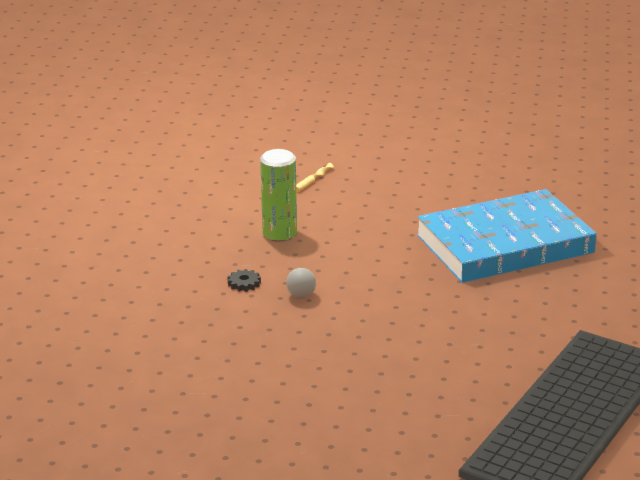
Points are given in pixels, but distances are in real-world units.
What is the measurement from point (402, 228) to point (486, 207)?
13.2cm

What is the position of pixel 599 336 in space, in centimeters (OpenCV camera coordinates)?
(37.8, 13.1, 216.5)

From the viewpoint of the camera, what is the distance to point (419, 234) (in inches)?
95.74

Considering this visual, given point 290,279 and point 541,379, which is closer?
point 541,379

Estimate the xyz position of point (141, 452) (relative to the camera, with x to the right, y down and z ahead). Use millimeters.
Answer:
(-220, 262, 1973)

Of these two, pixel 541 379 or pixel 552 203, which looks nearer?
pixel 541 379

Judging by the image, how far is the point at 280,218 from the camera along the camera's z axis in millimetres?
2397

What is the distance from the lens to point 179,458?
196.2 cm

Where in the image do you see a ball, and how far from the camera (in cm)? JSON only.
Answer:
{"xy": [301, 282], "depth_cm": 225.5}

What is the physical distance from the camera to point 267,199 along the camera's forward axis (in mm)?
2388

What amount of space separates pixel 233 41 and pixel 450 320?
3.477 ft

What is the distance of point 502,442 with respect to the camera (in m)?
1.96

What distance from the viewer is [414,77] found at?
9.656ft

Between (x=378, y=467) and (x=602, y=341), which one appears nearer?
(x=378, y=467)

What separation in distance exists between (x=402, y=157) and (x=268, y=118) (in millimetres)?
274

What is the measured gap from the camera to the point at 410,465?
194.7cm

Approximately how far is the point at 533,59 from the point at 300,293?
3.145ft

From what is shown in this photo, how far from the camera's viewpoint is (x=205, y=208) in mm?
2515
